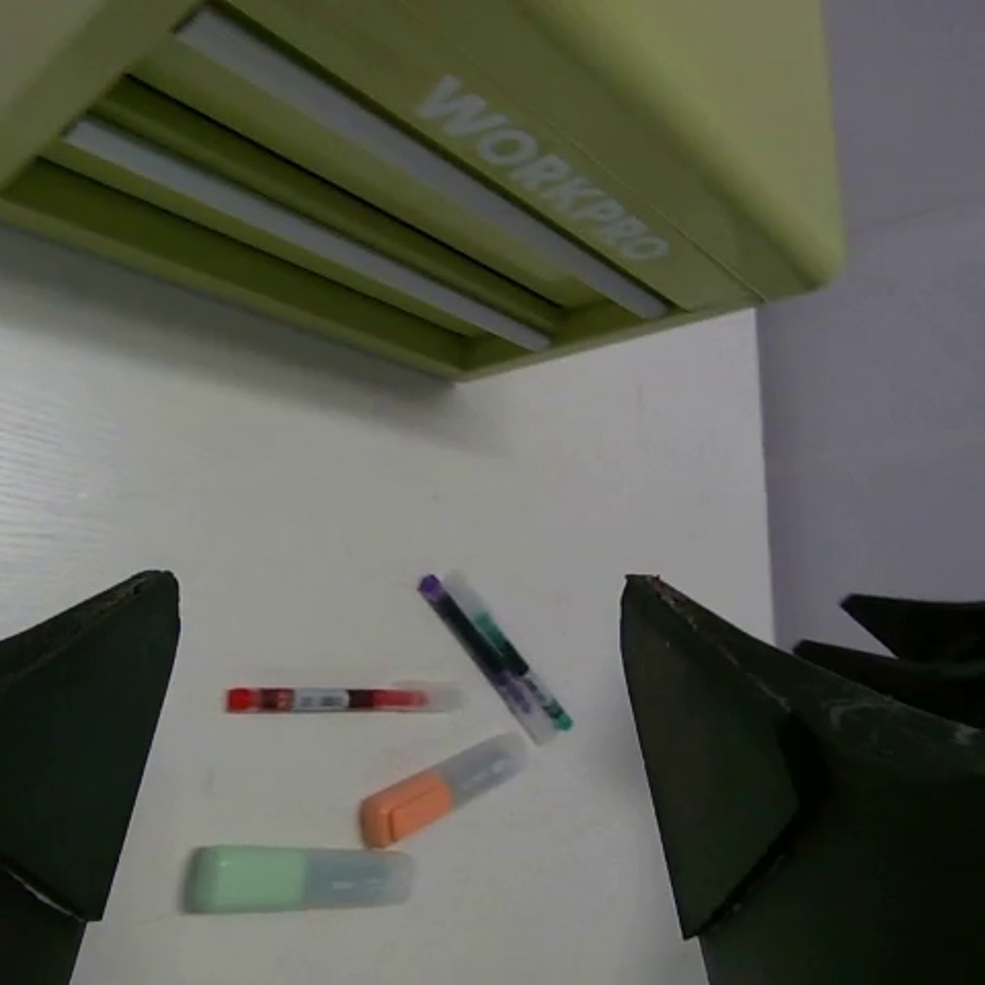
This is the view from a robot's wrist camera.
How far is the fingertip position from the orange marker at x=409, y=805?
Answer:
10.3 in
